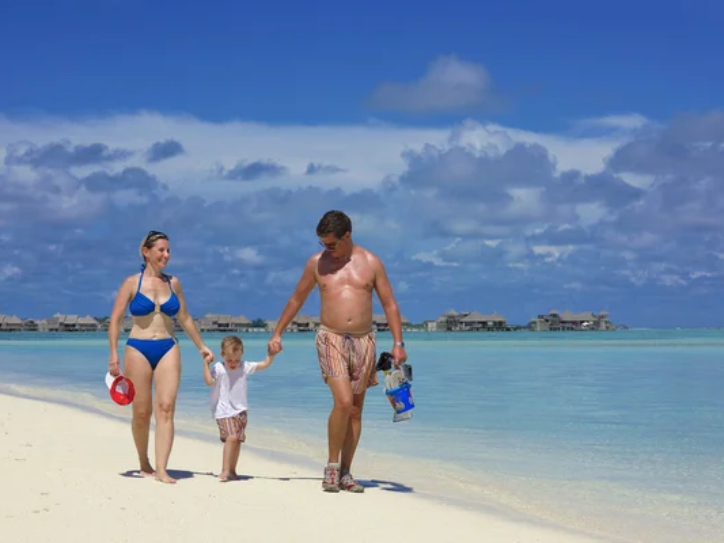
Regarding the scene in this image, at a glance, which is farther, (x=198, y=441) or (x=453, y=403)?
(x=453, y=403)

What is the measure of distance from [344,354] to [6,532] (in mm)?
2523

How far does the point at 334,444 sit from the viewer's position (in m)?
6.80

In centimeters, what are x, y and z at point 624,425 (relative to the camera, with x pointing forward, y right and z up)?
(1335, 365, -214)

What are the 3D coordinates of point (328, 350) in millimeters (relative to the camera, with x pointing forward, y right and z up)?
(6759, -238, -557)

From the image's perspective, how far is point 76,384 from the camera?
22.4m

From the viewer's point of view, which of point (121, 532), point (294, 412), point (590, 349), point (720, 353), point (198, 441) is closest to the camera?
point (121, 532)

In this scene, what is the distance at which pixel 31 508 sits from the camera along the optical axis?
5.68 metres

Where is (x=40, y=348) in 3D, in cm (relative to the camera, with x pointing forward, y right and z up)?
(6737, -2237, -534)

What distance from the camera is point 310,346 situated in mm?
69257

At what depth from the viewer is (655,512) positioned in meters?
7.10

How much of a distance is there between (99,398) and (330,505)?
486 inches

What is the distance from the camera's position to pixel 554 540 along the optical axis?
572 cm

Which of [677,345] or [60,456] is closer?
[60,456]

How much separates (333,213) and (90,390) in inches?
587

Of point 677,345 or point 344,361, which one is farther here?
point 677,345

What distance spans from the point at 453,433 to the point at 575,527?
5612 millimetres

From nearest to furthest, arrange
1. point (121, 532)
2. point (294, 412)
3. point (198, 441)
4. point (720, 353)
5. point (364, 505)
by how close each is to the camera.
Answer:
1. point (121, 532)
2. point (364, 505)
3. point (198, 441)
4. point (294, 412)
5. point (720, 353)

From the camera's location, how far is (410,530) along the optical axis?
572cm

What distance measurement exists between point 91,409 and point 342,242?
29.0 feet

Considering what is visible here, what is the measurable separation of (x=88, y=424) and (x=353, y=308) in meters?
5.61

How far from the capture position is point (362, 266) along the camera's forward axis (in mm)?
6892

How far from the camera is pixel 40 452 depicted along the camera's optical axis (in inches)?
325
